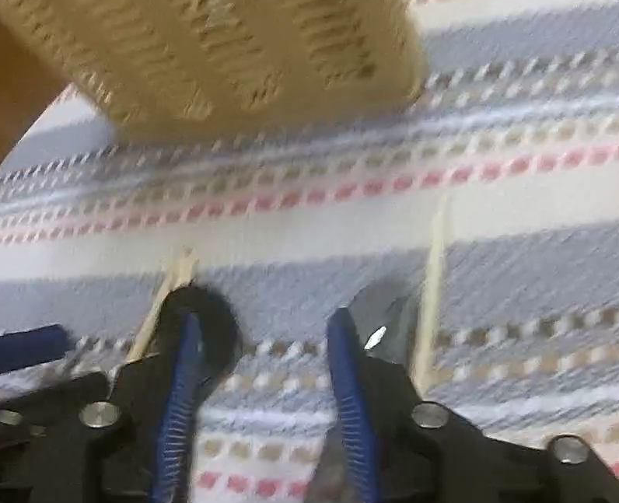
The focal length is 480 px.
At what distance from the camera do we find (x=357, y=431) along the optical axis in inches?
3.31

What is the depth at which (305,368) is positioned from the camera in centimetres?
18.6

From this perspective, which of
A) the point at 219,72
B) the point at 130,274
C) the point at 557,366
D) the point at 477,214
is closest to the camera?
the point at 557,366

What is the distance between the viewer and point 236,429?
0.184 metres

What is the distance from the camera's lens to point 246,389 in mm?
190

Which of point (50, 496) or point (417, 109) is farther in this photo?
point (417, 109)

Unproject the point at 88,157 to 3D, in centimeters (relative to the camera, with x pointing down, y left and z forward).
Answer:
(-6.1, 14.6, 28.9)

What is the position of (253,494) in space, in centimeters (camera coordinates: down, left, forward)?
(9.6, 2.0, 17.0)

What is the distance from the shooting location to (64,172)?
29.3 cm

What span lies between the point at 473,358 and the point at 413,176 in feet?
0.274

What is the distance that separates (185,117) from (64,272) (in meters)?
0.115

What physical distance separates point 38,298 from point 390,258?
0.667 feet

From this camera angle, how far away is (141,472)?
6.9 cm

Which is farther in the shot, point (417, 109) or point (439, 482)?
point (417, 109)

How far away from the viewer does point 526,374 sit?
0.157 meters

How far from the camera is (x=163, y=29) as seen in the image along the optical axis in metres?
0.185

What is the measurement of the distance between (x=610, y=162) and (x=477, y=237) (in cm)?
7.1

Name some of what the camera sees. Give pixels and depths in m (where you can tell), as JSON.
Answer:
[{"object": "metal spoon", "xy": [375, 318], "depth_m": 0.185}, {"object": "black spoon", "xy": [204, 327]}]
